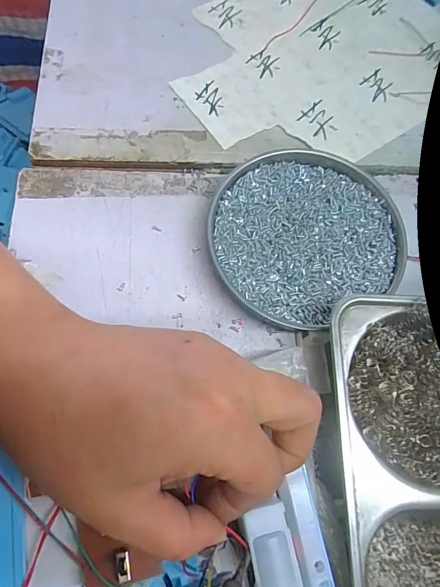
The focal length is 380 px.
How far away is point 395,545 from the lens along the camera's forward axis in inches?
8.71

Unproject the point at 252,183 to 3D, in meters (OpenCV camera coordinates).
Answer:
(0.024, -0.082, 0.285)

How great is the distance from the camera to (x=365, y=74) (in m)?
0.342

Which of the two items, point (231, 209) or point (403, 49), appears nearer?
point (231, 209)

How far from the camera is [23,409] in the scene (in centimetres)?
13.0

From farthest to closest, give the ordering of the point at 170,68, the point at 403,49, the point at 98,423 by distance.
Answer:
the point at 403,49
the point at 170,68
the point at 98,423

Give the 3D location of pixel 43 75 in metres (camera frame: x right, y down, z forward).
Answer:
(-0.144, -0.178, 0.312)

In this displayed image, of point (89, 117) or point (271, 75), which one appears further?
point (271, 75)

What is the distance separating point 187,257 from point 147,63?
0.603 ft

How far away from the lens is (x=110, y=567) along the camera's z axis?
0.177m

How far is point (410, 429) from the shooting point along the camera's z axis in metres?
0.215

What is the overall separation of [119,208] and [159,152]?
0.054 meters

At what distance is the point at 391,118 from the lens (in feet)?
1.074

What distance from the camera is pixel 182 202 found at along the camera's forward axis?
0.294 m

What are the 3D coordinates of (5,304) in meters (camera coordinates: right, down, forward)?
(-0.084, 0.004, 0.151)

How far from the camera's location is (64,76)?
31.6cm

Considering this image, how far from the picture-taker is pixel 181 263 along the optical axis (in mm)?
277

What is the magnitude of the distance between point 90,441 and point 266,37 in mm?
370

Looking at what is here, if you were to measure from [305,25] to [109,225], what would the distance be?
0.267 meters

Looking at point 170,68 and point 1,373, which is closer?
point 1,373

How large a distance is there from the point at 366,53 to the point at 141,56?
20.5cm

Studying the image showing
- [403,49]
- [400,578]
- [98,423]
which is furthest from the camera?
[403,49]

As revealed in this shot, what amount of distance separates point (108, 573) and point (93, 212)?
22.4 centimetres
